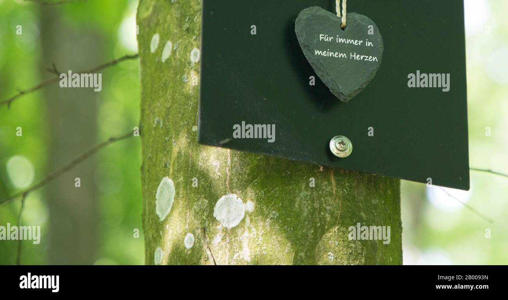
To grasp the heart-shaped slate pendant seen at 340,49, the gripper must open about 7.0 centimeters.
The 3D distance between the heart-shaped slate pendant seen at 340,49 and the white lichen spot seen at 164,198 comes to 17.7 centimeters.
A ruler laid along the white lichen spot seen at 164,198 would read about 3.5 centimeters.
